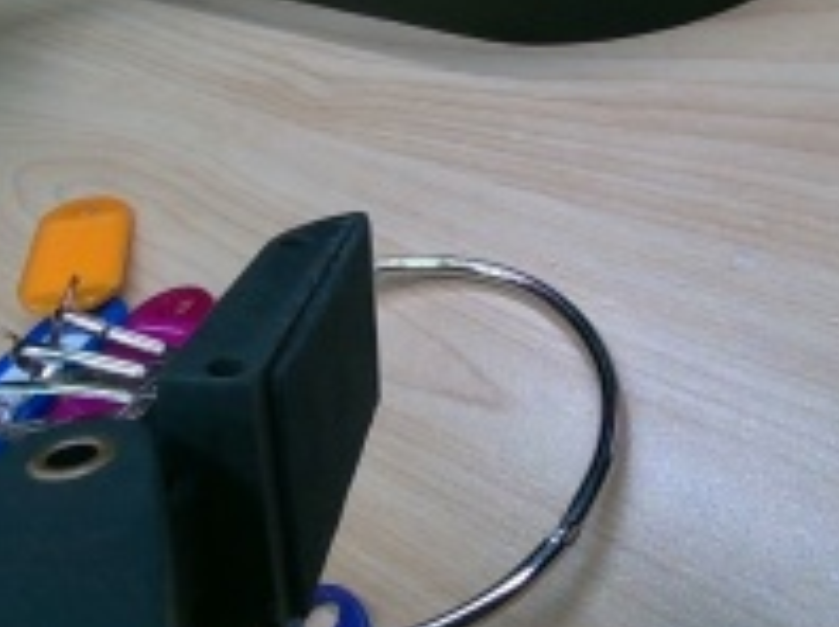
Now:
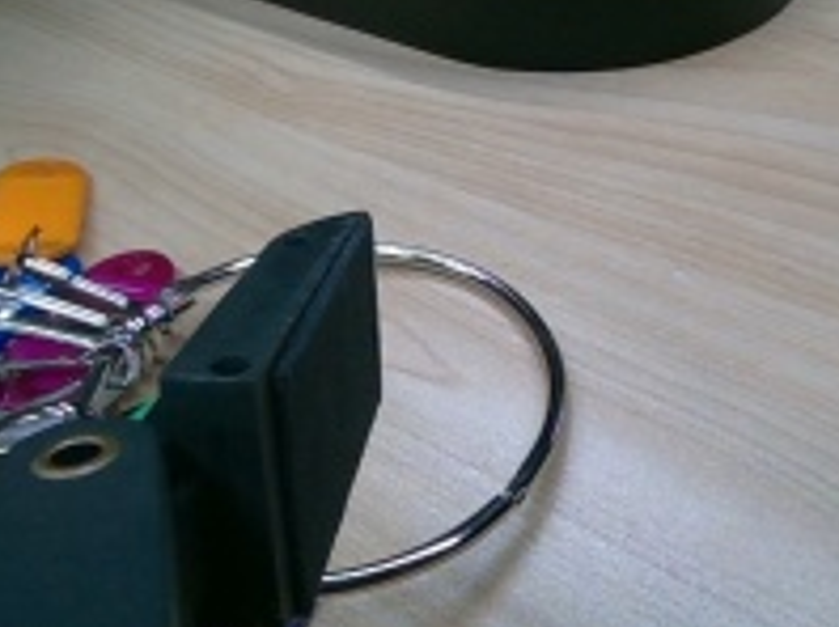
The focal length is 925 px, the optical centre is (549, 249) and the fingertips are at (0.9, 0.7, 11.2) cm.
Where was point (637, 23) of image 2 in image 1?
out of view
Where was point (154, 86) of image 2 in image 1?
[192, 106]
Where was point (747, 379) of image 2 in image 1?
[821, 374]
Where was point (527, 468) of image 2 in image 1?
[581, 499]
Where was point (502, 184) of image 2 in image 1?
[544, 174]
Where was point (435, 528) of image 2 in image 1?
[492, 574]
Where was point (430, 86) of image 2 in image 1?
[466, 73]
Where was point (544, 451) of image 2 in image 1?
[599, 478]
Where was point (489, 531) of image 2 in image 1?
[546, 573]
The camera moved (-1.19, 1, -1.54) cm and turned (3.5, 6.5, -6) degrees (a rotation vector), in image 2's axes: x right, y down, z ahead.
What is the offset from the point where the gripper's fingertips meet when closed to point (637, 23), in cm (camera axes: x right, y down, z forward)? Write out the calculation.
Same point in image 1: out of view, so can't triangulate
Estimated depth ~ 24.7 cm
Right of the camera = (x - centre x) * depth / focal length = (637 - 549) * 24.7 / 925 = 2.3 cm
Down from the camera = (y - centre y) * depth / focal length = (23 - 249) * 24.7 / 925 = -6.0 cm
Offset = (right, down, depth) - fingertips = (2.3, -6.0, 24.7) - (0.9, 0.7, 11.2) = (1.4, -6.7, 13.5) cm
Would the fingertips close on that exact spot? no
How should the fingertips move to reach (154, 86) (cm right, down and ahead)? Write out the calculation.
Same point in image 1: (192, 106)
Lens distortion: small
Corrected for the turn = (192, 106) rotated by (-3.5, -6.5, 6) degrees = (85, 114)
Disparity in x = 85 - 154 = -69 px
Pixels from centre = 85 - 549 = -464 px
Depth = (focal length * move right - pixels from centre * move ahead) / disparity = (925 * (-1.19) - (-464) * (-1.54)) / (-69) = (-1100.75 - 714.56) / (-69) = -1815.31 / (-69) = 26.3 cm
Right of the camera = (x - centre x) * depth / focal length = (154 - 549) * 26.3 / 925 = -11.2 cm
Down from the camera = (y - centre y) * depth / focal length = (86 - 249) * 26.3 / 925 = -4.6 cm
Offset = (right, down, depth) - fingertips = (-11.2, -4.6, 26.3) - (0.9, 0.7, 11.2) = (-12.1, -5.3, 15.1) cm
Would the fingertips close on that exact spot? no
